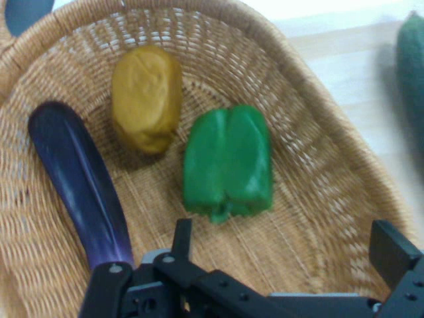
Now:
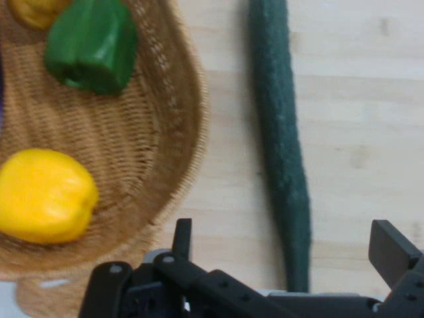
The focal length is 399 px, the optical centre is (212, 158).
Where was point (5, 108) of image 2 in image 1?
[132, 249]
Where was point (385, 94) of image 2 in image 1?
out of view
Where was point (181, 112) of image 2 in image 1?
[350, 224]
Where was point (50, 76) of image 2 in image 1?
[174, 202]
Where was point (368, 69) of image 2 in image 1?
out of view
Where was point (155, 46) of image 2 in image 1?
[292, 144]
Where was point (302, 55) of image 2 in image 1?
out of view
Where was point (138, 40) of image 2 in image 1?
[269, 141]
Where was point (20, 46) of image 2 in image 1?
[133, 172]
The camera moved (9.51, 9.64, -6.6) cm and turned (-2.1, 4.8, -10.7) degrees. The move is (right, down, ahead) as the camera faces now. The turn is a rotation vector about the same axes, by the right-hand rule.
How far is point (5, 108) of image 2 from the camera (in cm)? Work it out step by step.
Same point in image 1: (132, 249)
Lens distortion: small
With the camera's turn undone = (132, 249) rotated by (2.1, -4.8, 10.7) degrees = (83, 216)
Parallax in y = 216 - 108 = 108 px
Pixels from centre = 216 - 158 = 58 px
Depth = (focal length × move down - pixels from centre × move ahead) / parallax = (399 × 9.64 - 58 × (-6.6)) / 108 = (3846.36 - (-382.8)) / 108 = 4229.16 / 108 = 39.2 cm
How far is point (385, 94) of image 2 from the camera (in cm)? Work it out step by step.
Same point in image 1: out of view, so can't triangulate
Depth by eye ≈ 41.0 cm
